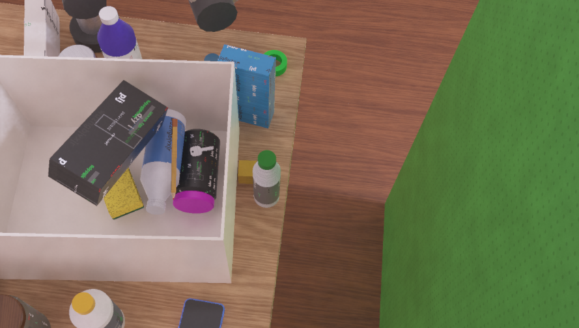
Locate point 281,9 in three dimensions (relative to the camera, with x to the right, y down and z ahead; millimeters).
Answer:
(-31, -610, 2353)

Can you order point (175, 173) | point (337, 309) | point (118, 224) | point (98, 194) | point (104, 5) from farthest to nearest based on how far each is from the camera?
point (337, 309)
point (104, 5)
point (118, 224)
point (175, 173)
point (98, 194)

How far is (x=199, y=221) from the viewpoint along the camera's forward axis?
1.063 meters

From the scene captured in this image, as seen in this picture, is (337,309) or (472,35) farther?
(337,309)

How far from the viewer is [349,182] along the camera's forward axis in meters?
2.026

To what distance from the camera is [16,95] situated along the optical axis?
3.414 feet

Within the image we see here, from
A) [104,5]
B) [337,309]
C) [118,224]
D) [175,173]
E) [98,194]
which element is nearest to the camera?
[98,194]

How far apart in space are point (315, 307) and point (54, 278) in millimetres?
988

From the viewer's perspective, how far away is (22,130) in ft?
3.606

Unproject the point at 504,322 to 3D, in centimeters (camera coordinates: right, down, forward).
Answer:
(28.9, 21.3, 80.0)

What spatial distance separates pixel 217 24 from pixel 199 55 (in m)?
0.128

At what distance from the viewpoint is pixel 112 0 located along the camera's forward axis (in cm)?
234.1

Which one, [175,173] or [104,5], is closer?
[175,173]

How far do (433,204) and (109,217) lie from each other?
0.675 meters

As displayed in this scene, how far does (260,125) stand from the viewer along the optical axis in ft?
3.782

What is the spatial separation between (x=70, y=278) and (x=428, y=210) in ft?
2.499

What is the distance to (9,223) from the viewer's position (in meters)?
1.048

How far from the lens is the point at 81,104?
1065mm

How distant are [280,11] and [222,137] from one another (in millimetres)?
1328

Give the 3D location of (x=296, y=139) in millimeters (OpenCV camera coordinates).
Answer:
(25, -85, 2093)

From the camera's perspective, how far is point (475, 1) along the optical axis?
2.408m

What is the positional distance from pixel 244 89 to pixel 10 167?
435 millimetres
